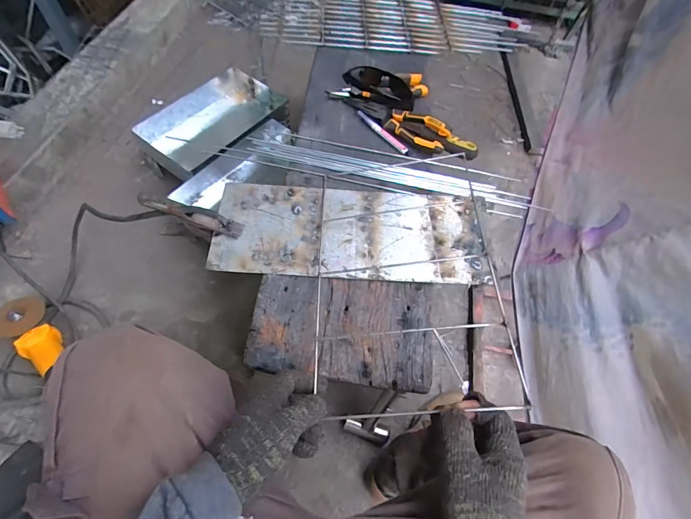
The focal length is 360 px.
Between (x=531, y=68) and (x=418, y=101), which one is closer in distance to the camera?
(x=418, y=101)

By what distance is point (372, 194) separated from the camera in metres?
0.602

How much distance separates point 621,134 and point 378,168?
84.3 centimetres

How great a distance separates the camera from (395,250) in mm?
554

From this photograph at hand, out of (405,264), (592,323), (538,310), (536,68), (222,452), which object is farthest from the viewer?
(536,68)

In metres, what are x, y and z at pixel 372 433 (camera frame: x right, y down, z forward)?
(0.057, 0.368, 0.773)

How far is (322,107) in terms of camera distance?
0.687 m

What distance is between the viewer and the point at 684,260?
63.5 cm

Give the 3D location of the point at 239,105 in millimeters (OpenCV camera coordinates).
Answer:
(-330, -479, 1134)

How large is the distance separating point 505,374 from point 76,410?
0.864m

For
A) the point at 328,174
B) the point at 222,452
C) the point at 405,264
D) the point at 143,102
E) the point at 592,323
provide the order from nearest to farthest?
the point at 222,452, the point at 405,264, the point at 328,174, the point at 592,323, the point at 143,102

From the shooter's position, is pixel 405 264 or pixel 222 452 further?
pixel 405 264

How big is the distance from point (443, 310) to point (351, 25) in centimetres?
71.6

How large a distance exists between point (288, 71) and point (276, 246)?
3.531ft

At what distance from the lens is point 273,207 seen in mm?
577

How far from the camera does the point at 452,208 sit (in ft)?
1.952

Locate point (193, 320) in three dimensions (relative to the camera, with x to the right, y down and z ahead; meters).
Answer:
(-0.374, 0.150, 0.898)

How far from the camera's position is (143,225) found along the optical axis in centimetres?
96.8

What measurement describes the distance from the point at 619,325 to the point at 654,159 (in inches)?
17.91

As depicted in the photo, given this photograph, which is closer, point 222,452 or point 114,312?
point 222,452

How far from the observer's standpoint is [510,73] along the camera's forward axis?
1.408 metres

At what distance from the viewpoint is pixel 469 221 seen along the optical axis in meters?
0.588

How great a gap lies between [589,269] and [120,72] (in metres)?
1.428
